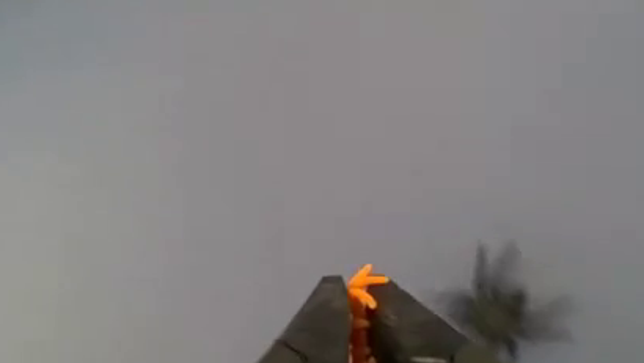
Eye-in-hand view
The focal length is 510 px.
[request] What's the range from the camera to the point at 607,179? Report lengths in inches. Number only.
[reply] 5.3
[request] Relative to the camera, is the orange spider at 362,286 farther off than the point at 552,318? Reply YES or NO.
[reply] NO
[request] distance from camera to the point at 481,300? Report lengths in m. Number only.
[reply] 0.137
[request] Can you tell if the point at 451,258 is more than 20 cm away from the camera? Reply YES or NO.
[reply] NO
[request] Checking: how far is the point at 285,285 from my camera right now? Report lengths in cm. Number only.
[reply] 15.6
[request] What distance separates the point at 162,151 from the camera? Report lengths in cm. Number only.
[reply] 18.7
